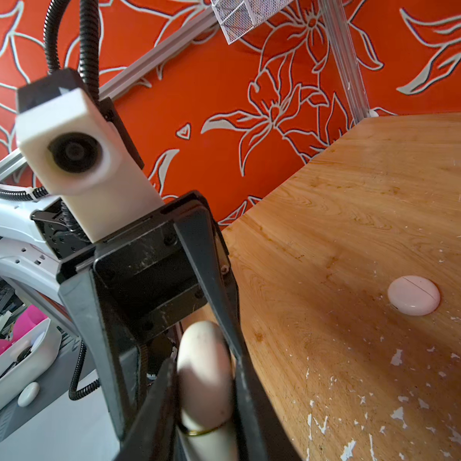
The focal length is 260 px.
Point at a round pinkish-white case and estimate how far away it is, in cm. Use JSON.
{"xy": [414, 294], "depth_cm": 30.6}
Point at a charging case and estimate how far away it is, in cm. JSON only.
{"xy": [205, 360], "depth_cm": 8.1}
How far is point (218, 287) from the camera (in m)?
0.119
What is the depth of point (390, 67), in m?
0.654
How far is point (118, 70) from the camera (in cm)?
58.6
